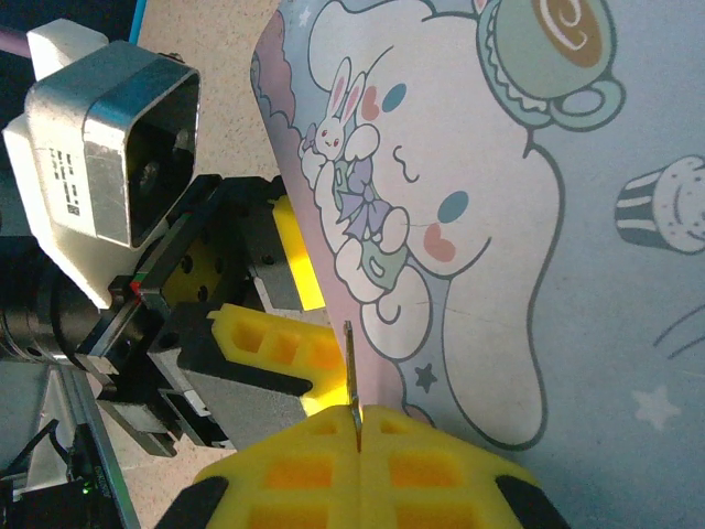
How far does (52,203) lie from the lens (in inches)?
4.35

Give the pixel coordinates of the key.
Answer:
(350, 369)

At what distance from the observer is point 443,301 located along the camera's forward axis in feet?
0.29

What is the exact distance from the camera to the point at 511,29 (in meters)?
0.08

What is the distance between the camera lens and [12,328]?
162mm

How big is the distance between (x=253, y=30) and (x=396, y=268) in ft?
0.95

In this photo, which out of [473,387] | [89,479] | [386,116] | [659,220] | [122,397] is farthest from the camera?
[89,479]

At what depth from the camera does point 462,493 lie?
6.0cm

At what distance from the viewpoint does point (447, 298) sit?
3.46 inches

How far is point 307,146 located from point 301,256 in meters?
0.06

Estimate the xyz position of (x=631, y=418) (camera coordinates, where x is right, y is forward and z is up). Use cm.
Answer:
(4.2, 6.4, -2.2)

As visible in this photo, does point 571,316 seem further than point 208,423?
No

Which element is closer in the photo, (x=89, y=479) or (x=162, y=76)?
(x=162, y=76)

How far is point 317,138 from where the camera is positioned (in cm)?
12.2

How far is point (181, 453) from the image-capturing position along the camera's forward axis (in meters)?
0.33

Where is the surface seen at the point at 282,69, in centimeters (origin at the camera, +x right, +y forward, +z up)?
(-2.3, 14.0, 6.5)

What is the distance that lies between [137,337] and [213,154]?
23.4 centimetres

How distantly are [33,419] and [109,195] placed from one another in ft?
2.52
